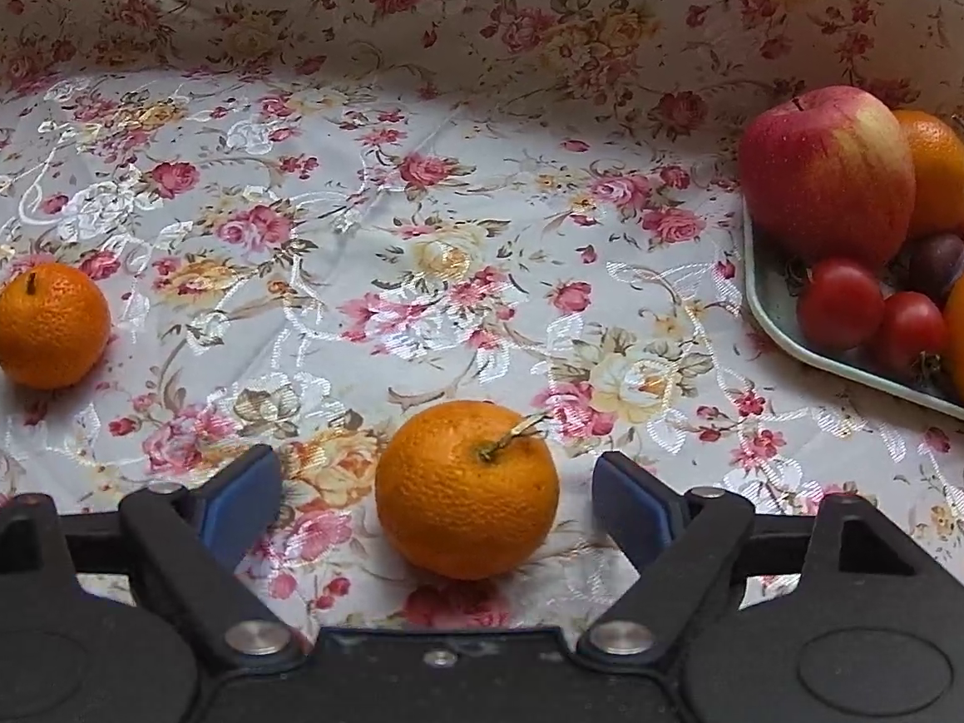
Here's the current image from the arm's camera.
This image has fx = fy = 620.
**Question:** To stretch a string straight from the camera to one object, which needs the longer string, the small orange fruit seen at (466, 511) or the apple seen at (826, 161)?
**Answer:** the apple

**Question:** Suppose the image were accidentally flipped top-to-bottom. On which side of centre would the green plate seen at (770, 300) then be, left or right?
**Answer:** right

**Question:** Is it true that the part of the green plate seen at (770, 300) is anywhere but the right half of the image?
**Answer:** no

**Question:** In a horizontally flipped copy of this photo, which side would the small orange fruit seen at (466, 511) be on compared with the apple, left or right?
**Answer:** right

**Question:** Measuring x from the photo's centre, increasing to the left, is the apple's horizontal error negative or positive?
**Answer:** negative

